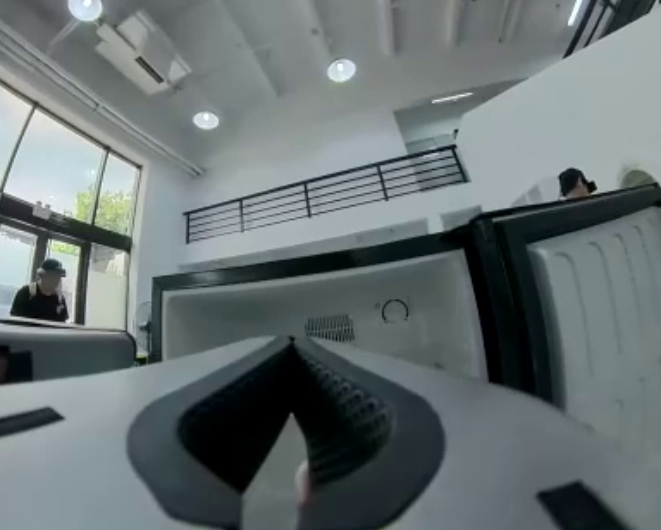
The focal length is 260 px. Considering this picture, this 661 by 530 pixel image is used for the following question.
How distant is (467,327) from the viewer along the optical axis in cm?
26.8

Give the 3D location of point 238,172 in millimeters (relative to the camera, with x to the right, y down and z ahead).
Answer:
(-1885, -1863, 4866)

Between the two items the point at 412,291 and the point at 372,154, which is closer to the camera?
the point at 412,291

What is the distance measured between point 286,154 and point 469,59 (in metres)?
4.353

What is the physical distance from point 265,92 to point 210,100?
1195 millimetres

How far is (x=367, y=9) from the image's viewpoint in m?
3.224

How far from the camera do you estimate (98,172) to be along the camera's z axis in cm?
326.3

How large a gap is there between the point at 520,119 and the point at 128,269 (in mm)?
6174

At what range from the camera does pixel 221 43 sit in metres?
3.174

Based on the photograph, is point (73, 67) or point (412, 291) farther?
point (73, 67)

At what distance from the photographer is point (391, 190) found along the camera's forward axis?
14.364 ft

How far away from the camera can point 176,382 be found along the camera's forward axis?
0.213 feet

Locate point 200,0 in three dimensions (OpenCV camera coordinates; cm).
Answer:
(-187.1, -390.0, 233.0)

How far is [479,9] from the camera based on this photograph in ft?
10.474

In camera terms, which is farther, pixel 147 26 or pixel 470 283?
pixel 147 26

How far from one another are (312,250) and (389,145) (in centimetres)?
239.7

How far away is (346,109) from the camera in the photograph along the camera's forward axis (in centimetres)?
456.6
